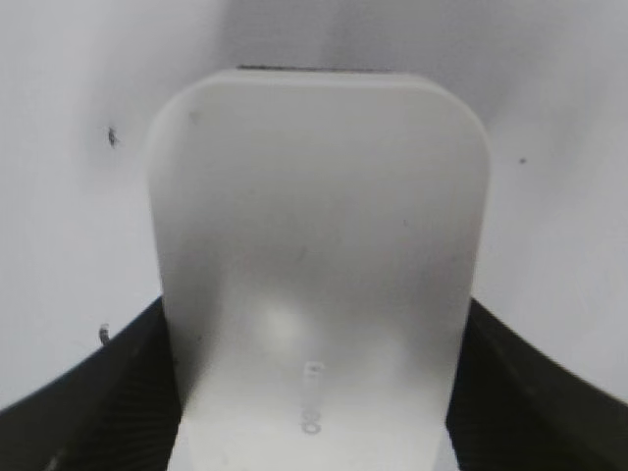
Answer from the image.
the eraser located at <315, 227> vs the point at <542, 121> nearer: the eraser located at <315, 227>
estimated 3D distance, the point at <542, 121> to the point at <52, 26>: 17.2 cm
nearest to cam (the point at <52, 26>|the point at <607, 135>): the point at <52, 26>
the point at <611, 253> camera distance: 19.9 cm
estimated depth of the point at <340, 240>: 8.9 cm
the point at <377, 216> z distance from camera: 8.7 cm
